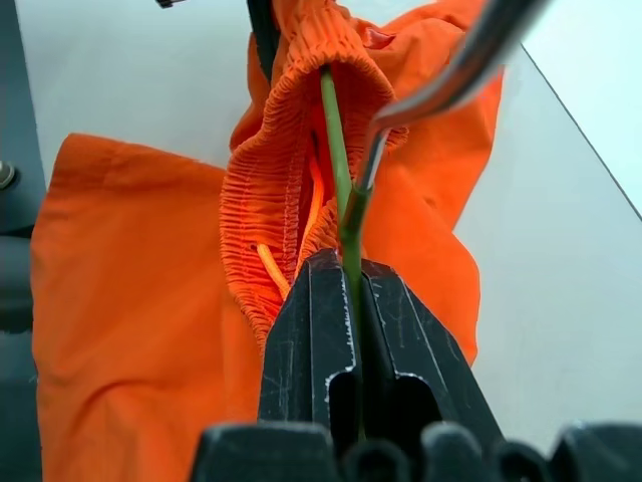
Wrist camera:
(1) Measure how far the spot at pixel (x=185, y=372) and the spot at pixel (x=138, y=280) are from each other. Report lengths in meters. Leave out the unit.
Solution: 0.058
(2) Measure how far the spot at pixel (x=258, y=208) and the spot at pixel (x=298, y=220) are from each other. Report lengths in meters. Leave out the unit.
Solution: 0.015
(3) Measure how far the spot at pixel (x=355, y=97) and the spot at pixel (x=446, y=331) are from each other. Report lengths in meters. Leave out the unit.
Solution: 0.081
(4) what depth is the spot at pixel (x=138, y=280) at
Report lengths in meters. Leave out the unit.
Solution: 0.215
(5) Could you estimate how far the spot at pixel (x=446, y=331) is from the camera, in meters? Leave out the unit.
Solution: 0.066
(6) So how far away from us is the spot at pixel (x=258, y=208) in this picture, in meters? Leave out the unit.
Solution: 0.140
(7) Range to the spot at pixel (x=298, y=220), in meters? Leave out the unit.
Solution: 0.138
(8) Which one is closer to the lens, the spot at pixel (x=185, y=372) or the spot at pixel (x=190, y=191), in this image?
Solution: spot at pixel (x=185, y=372)
